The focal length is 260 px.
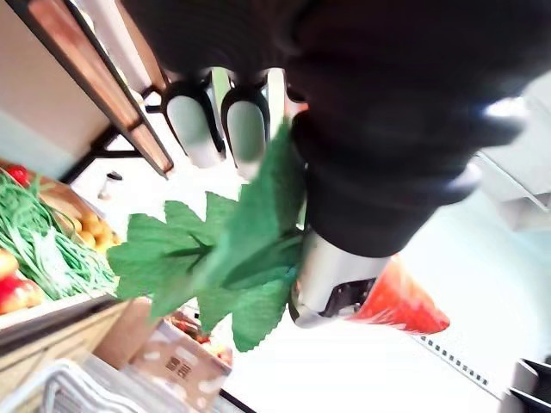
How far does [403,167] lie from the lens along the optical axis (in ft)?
0.20

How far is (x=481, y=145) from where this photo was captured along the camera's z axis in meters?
0.06

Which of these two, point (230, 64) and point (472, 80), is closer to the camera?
point (472, 80)

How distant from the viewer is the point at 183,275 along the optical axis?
107 mm

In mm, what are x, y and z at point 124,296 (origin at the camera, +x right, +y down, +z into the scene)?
(-73, 37, 119)

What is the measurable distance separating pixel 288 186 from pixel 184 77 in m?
0.05

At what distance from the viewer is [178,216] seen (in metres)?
0.12

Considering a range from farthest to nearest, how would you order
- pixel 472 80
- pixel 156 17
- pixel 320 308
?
pixel 320 308 → pixel 156 17 → pixel 472 80

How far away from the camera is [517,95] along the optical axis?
50 mm

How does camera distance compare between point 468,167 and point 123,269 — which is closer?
point 468,167

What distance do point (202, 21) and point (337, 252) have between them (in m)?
0.07

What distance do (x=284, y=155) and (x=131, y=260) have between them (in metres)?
0.08

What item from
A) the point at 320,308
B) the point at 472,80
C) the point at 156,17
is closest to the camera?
the point at 472,80

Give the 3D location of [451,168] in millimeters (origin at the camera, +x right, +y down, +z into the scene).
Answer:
(39, -11, 60)

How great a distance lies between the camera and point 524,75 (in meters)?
0.05

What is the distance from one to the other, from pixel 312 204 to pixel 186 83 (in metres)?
0.06

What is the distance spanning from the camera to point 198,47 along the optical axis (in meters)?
0.07

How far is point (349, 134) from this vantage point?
0.199 ft

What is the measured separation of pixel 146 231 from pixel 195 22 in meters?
0.08

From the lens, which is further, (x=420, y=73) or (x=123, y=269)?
(x=123, y=269)

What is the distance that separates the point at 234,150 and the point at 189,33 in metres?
0.06

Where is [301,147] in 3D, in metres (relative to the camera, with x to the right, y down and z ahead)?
(0.005, -0.019, 0.074)

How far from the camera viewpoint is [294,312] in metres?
0.11
